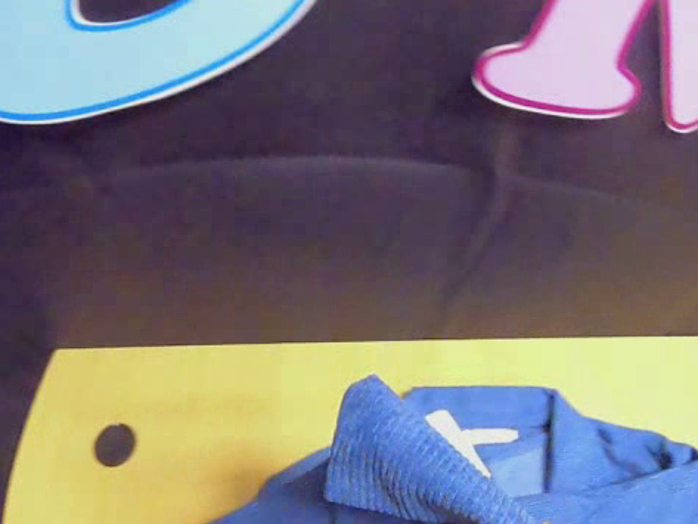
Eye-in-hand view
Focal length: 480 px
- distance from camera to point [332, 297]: 47 cm
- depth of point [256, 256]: 42 cm
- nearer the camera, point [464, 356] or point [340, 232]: point [340, 232]
